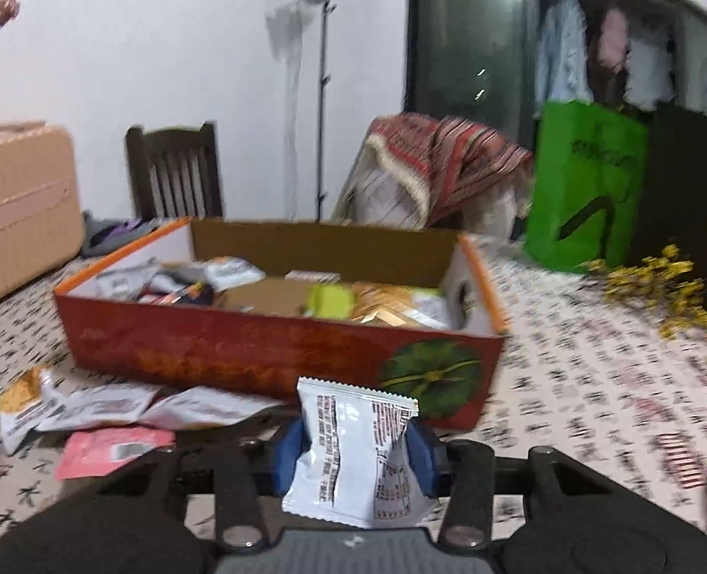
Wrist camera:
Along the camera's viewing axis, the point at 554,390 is 26 cm out.
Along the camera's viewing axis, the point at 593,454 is 19 cm out.
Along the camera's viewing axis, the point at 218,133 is 125 cm out.
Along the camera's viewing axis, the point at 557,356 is 30 cm out.
